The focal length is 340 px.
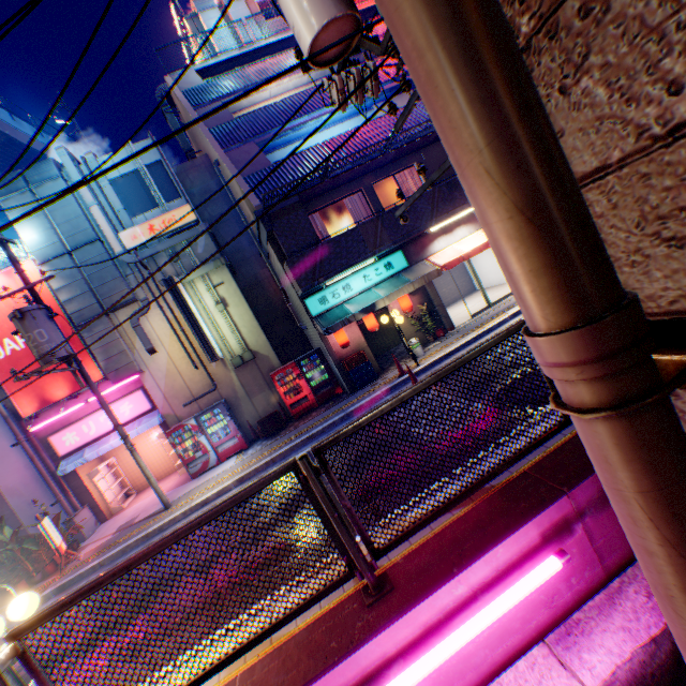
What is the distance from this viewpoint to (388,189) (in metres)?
14.3

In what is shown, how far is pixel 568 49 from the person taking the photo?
80 centimetres

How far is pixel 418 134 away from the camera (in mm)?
12789

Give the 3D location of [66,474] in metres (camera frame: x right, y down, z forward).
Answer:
(-10.85, 5.16, 13.48)

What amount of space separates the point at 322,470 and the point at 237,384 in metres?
12.2

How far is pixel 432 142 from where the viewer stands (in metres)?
14.0

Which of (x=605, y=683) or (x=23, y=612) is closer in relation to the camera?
(x=605, y=683)

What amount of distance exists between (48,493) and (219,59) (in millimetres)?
20736

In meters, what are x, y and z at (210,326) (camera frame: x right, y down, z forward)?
(-5.39, -0.68, 13.95)

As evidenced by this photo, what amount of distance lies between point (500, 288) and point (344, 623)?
18.2 meters

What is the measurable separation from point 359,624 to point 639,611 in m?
2.05

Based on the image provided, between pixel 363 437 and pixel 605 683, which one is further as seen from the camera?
pixel 363 437

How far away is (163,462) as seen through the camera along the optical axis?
15.9 metres

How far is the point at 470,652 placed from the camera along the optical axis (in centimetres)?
265

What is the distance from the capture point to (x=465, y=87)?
0.69 meters

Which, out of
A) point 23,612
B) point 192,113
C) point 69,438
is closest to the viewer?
point 23,612

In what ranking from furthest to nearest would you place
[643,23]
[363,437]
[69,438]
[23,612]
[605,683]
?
[69,438] > [363,437] > [23,612] > [605,683] > [643,23]

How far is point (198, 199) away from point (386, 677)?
1801 cm

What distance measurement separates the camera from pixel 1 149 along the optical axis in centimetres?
2514

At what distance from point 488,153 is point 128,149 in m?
16.8

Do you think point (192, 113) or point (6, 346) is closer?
point (6, 346)

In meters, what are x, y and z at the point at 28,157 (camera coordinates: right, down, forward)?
(-24.71, -14.61, 26.94)

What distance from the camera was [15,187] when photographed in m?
12.2
